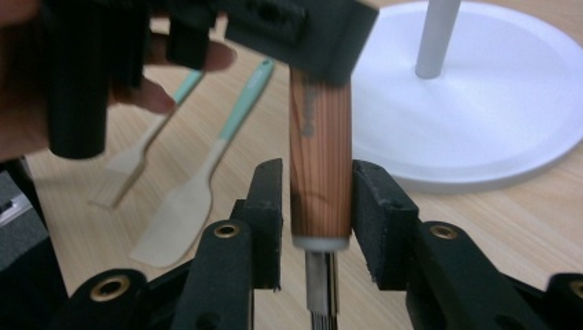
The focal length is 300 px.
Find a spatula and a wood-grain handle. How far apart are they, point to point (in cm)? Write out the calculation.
Spatula: at (172, 230), depth ≈ 20.7 cm
Wood-grain handle: at (321, 127), depth ≈ 8.5 cm
Gap in the image plane ≈ 10.7 cm
Depth gap = 20.7 − 8.5 = 12.2 cm
Straight-line distance = √(gap in the image plane² + depth gap²) = √(10.7² + 12.2²) = 16.2 cm
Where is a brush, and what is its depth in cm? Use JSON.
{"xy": [124, 168], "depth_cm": 24.2}
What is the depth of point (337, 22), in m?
0.08
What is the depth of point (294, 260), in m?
0.18
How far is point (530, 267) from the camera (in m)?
0.15
